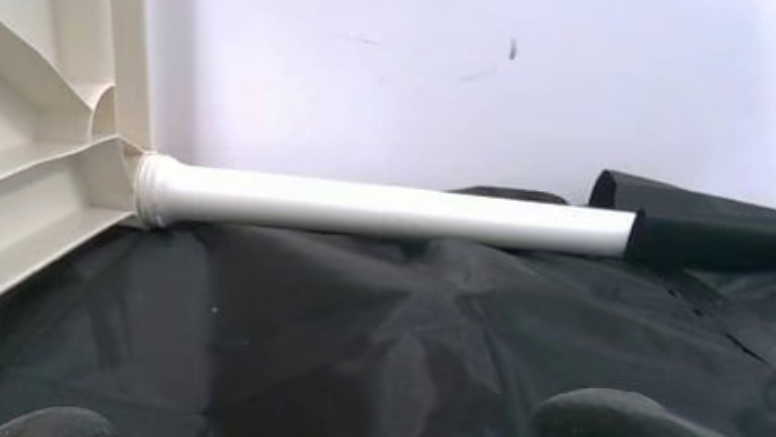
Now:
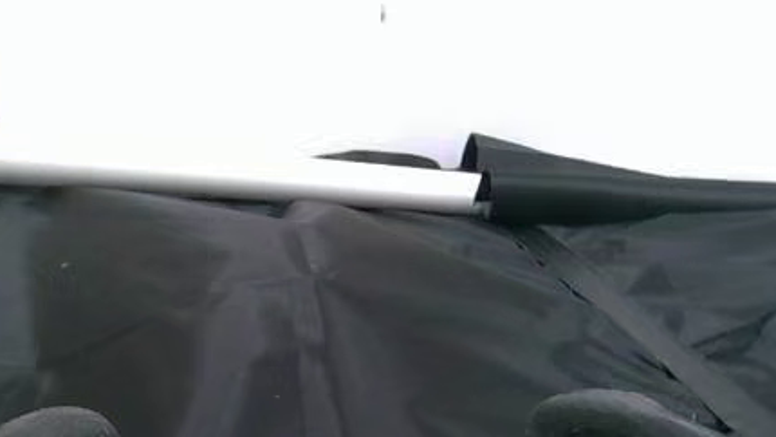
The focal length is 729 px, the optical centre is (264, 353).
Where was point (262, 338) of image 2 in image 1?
[430, 392]
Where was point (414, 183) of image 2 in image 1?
[558, 222]
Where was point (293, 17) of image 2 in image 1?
[430, 51]
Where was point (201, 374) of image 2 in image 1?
[376, 430]
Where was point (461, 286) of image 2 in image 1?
[624, 339]
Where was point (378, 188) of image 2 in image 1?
[520, 227]
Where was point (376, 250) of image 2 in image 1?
[530, 297]
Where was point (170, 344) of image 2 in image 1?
[341, 395]
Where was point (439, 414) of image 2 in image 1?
out of view
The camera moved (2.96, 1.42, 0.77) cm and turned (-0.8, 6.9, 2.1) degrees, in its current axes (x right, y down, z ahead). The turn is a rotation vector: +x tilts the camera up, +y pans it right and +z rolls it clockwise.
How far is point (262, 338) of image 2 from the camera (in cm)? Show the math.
Match in image 1: (430, 392)
Lens distortion: small
Without the rotation = (430, 392) rotated by (0.8, -6.9, -2.1) degrees = (341, 377)
Parallax in x = 341 - 262 = 79 px
Pixels from centre = 341 - 264 = 77 px
Depth = (focal length × move right - pixels from centre × move ahead) / parallax = (729 × 2.96 - 77 × 0.77) / 79 = (2157.84 - 59.29) / 79 = 2098.55 / 79 = 26.6 cm
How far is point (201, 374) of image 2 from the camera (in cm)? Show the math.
Match in image 1: (376, 430)
Lens distortion: small
Without the rotation = (376, 430) rotated by (0.8, -6.9, -2.1) degrees = (290, 416)
Parallax in x = 290 - 201 = 89 px
Pixels from centre = 290 - 264 = 26 px
Depth = (focal length × move right - pixels from centre × move ahead) / parallax = (729 × 2.96 - 26 × 0.77) / 89 = (2157.84 - 20.02) / 89 = 2137.82 / 89 = 24.0 cm
